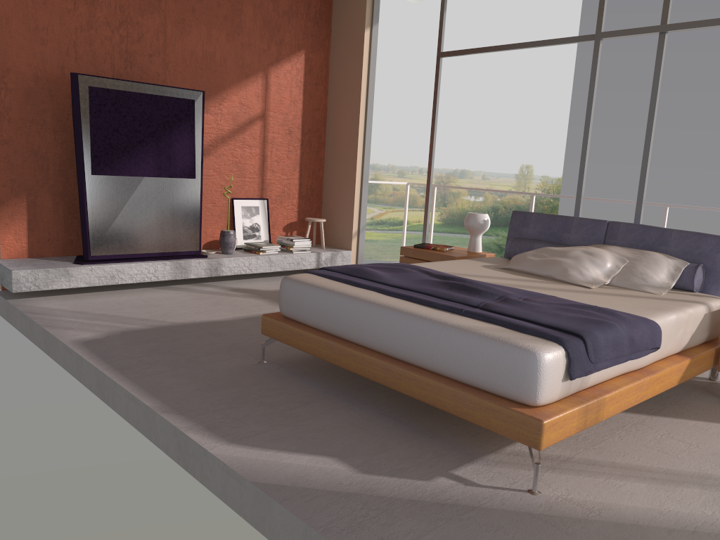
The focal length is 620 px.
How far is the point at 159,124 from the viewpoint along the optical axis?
222 inches

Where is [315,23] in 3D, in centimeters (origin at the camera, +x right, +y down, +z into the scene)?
(-51, -280, 708)

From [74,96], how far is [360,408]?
3.71 metres

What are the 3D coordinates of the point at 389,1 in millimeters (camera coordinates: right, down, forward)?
(1070, -9840, 22872)

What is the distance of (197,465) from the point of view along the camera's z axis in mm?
2748

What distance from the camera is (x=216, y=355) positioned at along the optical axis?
3966 millimetres

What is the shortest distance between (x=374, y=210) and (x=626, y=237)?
1975cm

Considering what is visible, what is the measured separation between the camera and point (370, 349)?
127 inches

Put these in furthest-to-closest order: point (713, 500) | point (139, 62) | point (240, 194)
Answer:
point (240, 194), point (139, 62), point (713, 500)

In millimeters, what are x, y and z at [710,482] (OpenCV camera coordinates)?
(1501, 911, 2670)

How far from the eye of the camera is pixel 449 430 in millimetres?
3037

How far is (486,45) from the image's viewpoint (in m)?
23.3

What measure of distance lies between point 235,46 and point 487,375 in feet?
16.6

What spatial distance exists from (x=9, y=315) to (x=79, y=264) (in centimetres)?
67

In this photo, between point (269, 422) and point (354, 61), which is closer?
point (269, 422)

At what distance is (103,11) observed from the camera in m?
5.54

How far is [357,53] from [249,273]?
275 centimetres

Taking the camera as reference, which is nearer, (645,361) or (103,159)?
(645,361)

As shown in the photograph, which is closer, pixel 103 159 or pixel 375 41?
pixel 103 159

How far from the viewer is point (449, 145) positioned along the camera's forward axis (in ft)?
78.2

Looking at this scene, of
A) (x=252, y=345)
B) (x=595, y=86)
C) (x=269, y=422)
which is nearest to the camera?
(x=269, y=422)

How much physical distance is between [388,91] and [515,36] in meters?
5.16

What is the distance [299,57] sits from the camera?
7010mm
